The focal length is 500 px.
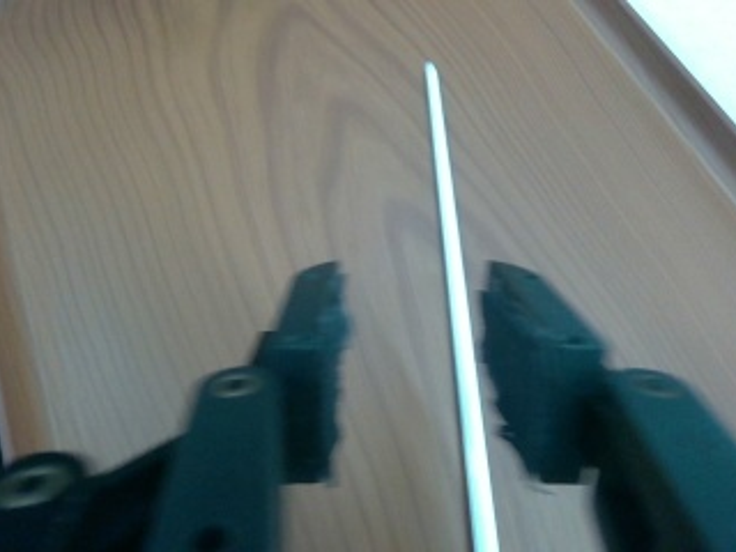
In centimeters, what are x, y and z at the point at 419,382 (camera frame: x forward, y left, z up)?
(16.0, -1.7, -3.4)

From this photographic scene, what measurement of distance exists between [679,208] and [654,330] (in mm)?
49

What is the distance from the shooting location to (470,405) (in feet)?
0.516

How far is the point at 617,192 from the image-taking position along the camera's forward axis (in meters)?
0.183

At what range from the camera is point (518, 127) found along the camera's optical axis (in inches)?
7.61

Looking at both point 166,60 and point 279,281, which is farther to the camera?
point 166,60

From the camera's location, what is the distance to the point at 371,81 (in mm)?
202

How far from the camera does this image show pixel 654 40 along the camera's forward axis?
19.7cm

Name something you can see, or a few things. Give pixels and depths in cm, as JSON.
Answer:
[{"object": "chopstick", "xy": [449, 254], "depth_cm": 17.5}]

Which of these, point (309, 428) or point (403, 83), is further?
point (403, 83)

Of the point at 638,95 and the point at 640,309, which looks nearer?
the point at 640,309

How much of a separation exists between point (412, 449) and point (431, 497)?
1.5 cm

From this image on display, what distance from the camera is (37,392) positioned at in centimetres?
16.2

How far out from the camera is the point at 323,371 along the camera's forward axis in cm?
7.6

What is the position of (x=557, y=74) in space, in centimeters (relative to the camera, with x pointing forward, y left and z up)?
(20.3, -7.8, 8.2)

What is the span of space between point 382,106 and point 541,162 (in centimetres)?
6.5

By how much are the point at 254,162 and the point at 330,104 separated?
0.038m

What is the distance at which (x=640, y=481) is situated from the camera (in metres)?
0.059
